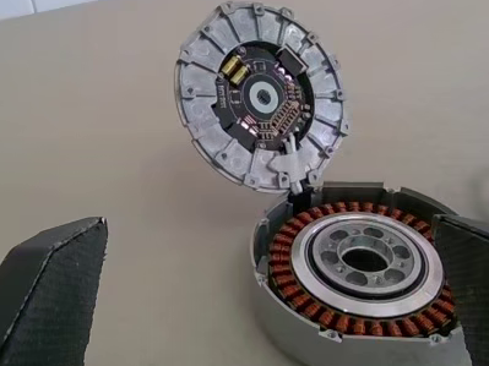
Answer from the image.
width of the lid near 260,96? 8.6 centimeters.
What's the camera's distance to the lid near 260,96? 22.4 centimeters.
